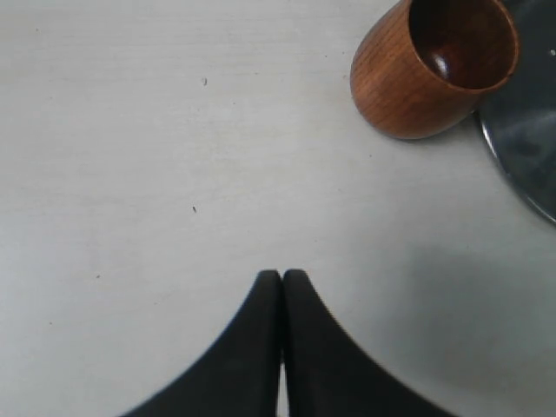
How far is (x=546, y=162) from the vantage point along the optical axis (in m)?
0.297

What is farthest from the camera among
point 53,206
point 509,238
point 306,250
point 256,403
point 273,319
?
point 509,238

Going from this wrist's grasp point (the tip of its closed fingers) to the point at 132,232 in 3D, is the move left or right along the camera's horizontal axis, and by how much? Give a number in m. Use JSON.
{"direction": "left", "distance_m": 0.079}

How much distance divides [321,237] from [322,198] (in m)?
0.024

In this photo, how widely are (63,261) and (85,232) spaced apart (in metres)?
0.018

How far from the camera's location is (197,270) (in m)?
0.235

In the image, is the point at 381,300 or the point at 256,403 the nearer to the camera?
the point at 256,403

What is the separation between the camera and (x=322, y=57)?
0.283m

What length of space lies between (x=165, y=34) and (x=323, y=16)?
0.348 feet

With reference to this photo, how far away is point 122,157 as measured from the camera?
0.239 meters

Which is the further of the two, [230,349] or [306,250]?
[306,250]

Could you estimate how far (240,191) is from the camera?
0.821 ft

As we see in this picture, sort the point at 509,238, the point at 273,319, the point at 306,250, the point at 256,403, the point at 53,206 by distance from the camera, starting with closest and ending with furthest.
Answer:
the point at 256,403, the point at 273,319, the point at 53,206, the point at 306,250, the point at 509,238

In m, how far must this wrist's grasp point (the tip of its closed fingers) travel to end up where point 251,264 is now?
0.125

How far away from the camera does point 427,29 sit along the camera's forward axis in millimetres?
260

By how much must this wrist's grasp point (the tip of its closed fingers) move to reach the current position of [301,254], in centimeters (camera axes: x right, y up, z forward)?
(1.3, -0.6, 13.1)

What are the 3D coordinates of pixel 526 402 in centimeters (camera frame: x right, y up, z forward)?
(15.3, -13.0, 26.3)

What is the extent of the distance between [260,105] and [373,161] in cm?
8.1

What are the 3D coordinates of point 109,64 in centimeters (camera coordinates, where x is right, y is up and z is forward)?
(-9.6, 7.2, 24.8)

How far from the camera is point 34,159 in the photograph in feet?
0.746

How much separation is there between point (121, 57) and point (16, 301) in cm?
14.2

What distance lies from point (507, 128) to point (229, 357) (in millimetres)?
283

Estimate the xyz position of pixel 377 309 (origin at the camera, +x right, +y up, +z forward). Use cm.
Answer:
(6.0, -7.1, 25.4)

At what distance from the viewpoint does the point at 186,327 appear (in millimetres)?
227

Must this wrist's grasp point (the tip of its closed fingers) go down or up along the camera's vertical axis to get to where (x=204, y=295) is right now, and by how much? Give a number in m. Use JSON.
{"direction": "down", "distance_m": 0.026}

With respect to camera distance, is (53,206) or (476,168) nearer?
(53,206)

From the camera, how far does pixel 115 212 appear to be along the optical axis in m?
0.231
